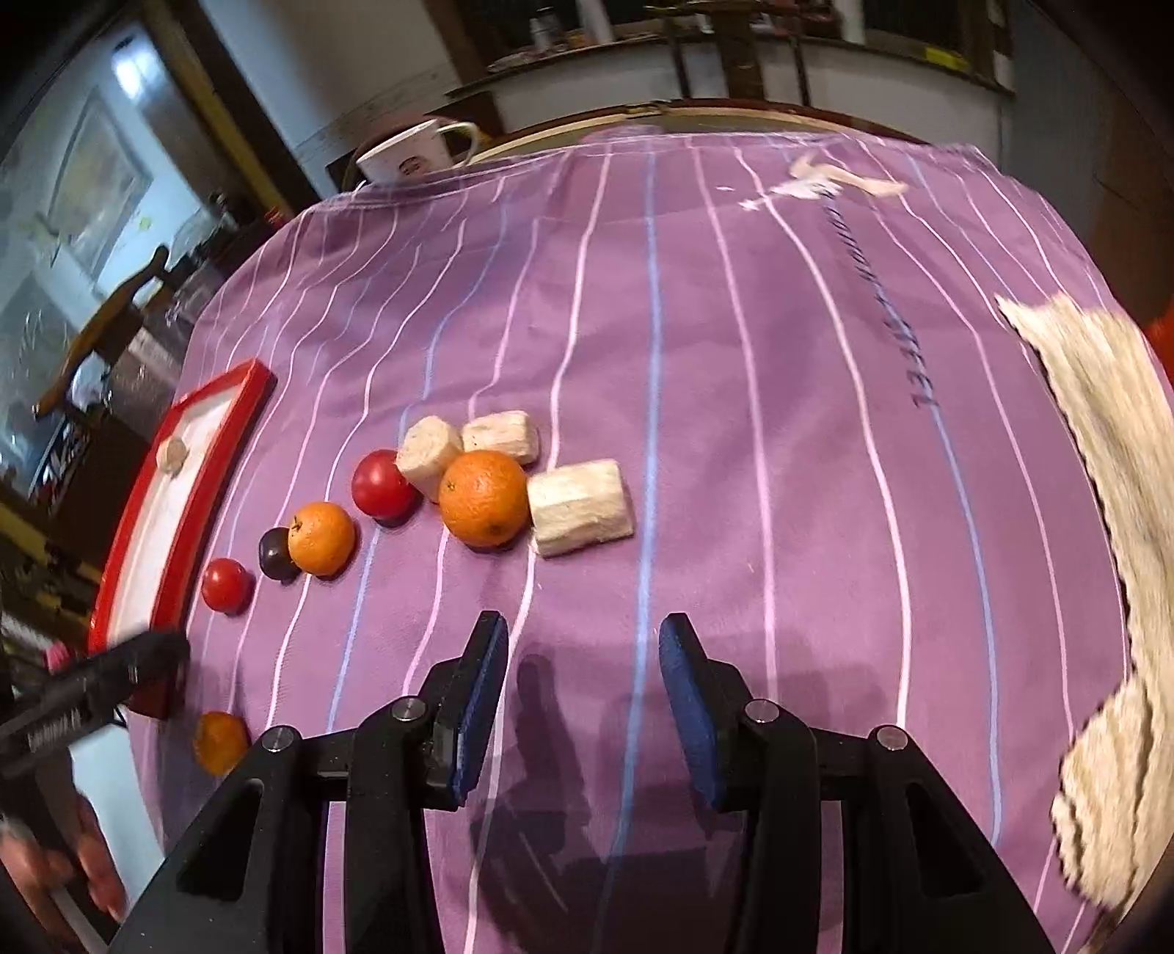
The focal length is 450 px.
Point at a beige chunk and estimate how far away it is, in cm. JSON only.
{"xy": [577, 505], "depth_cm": 15.0}
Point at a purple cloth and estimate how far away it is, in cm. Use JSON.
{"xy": [862, 494], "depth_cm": 14.1}
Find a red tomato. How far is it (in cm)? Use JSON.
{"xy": [381, 492], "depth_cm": 18.0}
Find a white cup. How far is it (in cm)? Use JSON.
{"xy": [417, 150], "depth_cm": 35.0}
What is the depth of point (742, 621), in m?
0.135
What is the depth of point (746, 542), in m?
0.147
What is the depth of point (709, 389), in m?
0.182
